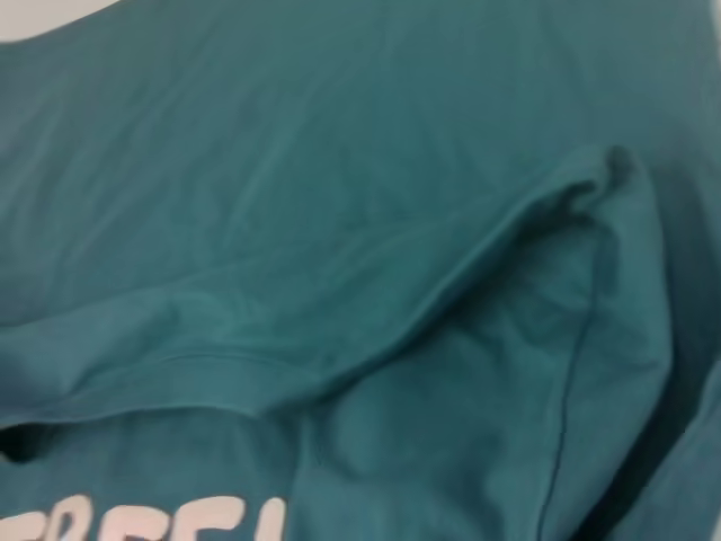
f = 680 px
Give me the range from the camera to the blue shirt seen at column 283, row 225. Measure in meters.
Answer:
0.341m
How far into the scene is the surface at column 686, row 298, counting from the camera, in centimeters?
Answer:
23.6cm
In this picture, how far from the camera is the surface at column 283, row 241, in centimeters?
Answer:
33.3cm
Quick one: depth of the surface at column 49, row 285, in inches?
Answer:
15.9in
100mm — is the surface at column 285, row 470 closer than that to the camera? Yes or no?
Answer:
no
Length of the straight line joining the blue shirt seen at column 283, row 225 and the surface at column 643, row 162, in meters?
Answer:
0.168m
